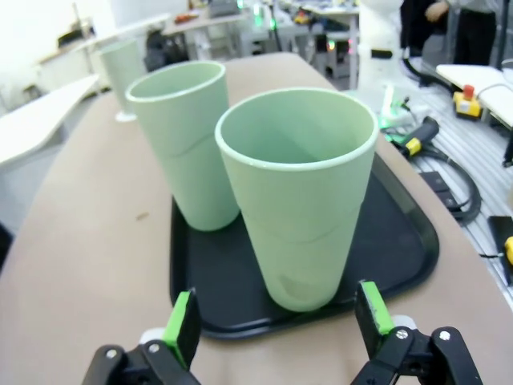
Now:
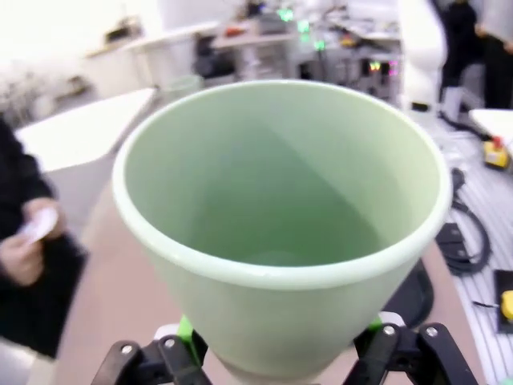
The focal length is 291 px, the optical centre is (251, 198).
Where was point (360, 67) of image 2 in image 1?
[315, 44]
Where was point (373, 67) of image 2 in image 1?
[328, 46]
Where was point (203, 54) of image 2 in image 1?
[155, 47]
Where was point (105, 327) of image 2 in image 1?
[29, 317]
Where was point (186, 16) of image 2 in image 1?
[137, 11]
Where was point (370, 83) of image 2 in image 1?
[326, 63]
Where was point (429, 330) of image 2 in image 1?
on the gripper
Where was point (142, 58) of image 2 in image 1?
[94, 56]
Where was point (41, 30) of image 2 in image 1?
out of view
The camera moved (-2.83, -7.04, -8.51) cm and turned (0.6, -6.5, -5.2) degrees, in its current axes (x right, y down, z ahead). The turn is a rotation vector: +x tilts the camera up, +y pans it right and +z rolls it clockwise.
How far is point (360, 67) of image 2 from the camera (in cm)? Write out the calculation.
In image 1: (315, 44)
Lens distortion: too large to triangulate
Depth ≈ 210.3 cm
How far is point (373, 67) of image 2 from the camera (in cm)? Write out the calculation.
In image 1: (328, 46)
Lens distortion: too large to triangulate
Depth ≈ 208.0 cm
